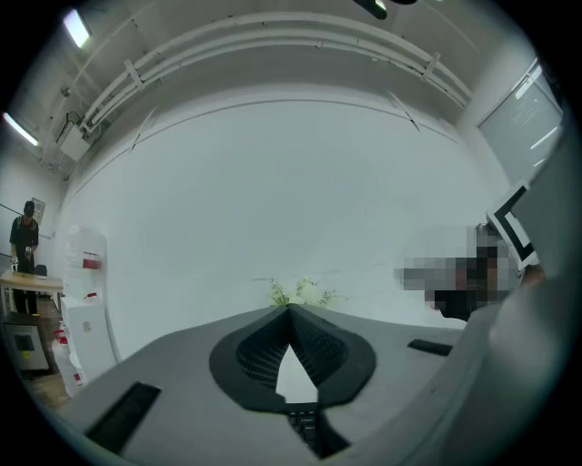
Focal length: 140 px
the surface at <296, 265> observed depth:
0.532 m.
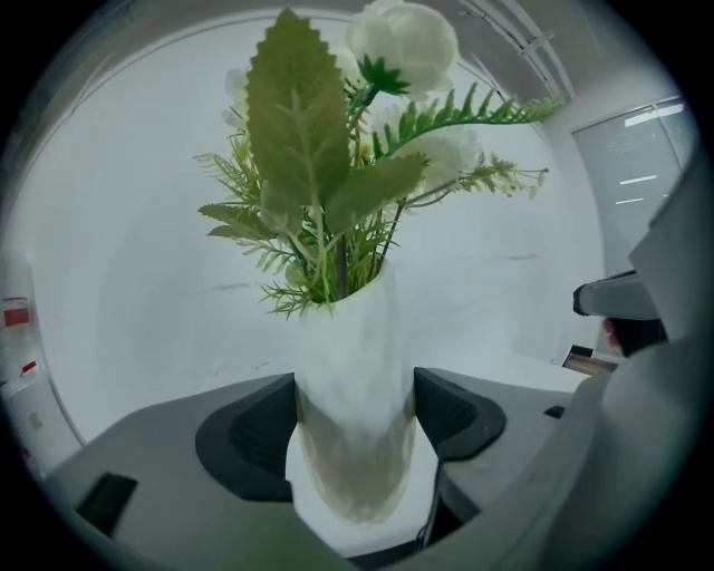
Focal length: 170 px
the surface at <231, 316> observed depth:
0.235 m.
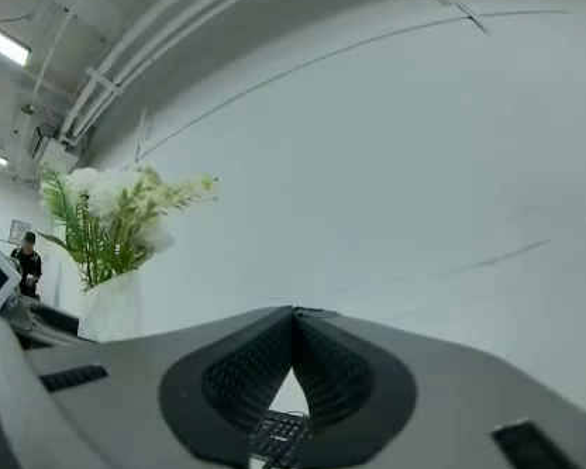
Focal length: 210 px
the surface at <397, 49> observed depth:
0.826 m.
